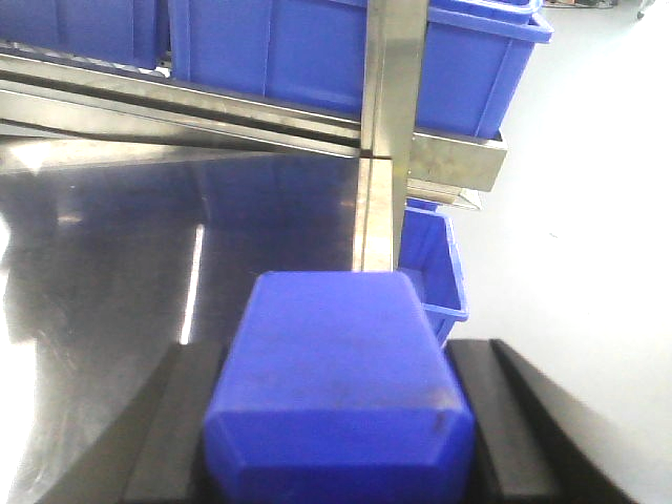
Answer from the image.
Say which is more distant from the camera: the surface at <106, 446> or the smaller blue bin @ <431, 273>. The smaller blue bin @ <431, 273>
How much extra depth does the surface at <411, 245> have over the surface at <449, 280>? About 0.159m
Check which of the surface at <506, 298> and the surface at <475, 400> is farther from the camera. The surface at <506, 298>
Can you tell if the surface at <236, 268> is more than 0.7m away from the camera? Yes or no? No
